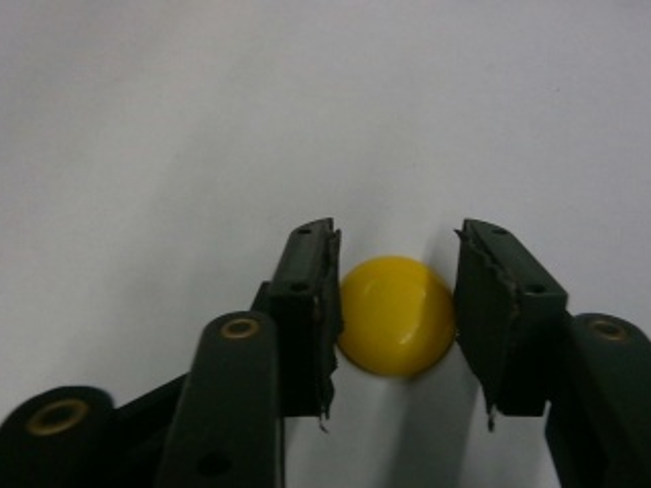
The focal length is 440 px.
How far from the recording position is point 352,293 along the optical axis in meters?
0.092

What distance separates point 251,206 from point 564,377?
0.085 m

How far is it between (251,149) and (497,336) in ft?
0.284

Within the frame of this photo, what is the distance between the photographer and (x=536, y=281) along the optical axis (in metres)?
0.067

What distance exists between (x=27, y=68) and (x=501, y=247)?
155 mm

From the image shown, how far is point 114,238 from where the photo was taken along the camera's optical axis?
0.118m

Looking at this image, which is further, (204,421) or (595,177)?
(595,177)

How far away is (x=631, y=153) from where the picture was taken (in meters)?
0.120

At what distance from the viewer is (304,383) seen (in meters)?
0.072

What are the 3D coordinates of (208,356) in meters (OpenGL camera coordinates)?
(-0.016, -0.016, -0.062)

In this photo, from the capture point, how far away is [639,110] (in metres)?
0.127

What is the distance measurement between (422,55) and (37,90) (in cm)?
12.1

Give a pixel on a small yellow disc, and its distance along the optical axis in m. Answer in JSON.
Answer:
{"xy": [395, 314], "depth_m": 0.088}

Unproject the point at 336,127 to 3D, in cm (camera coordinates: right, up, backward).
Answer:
(0.3, 3.4, -13.0)

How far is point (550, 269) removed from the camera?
0.107 m

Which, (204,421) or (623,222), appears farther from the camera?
(623,222)

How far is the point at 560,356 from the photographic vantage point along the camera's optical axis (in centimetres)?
6.4

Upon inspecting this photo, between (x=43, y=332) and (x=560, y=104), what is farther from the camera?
(x=560, y=104)
